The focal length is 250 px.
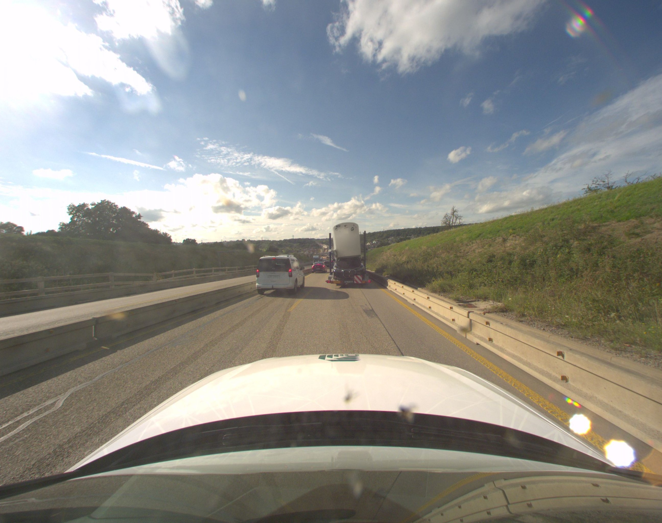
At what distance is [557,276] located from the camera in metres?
7.71

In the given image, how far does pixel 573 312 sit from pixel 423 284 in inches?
322

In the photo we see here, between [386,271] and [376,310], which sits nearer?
[376,310]

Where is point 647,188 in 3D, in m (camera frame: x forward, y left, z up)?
(14.16, -17.81, 4.02)

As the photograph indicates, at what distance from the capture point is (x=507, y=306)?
6702mm

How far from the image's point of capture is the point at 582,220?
15.4 m

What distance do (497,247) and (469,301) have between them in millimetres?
13870

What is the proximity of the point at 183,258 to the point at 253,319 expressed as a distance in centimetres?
8457

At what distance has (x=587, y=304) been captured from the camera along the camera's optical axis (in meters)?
5.14

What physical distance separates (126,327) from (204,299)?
310 cm

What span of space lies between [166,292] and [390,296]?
12364 millimetres

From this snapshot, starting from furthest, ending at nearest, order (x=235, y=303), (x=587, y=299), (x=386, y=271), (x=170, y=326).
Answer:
(x=386, y=271), (x=235, y=303), (x=170, y=326), (x=587, y=299)

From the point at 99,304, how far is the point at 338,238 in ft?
36.4

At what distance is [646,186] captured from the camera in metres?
14.5

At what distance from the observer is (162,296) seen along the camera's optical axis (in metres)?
11.6

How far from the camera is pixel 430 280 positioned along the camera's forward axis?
43.6 ft

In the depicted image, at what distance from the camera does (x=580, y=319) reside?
5.02m

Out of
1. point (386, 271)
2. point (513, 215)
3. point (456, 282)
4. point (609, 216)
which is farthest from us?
point (513, 215)

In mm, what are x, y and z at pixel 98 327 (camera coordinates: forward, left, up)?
(4791, 4578, -1290)

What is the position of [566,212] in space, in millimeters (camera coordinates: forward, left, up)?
(18025, -16834, 3444)

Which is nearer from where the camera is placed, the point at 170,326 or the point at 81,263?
the point at 170,326

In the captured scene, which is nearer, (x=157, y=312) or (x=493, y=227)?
(x=157, y=312)

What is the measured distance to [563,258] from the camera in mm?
9273
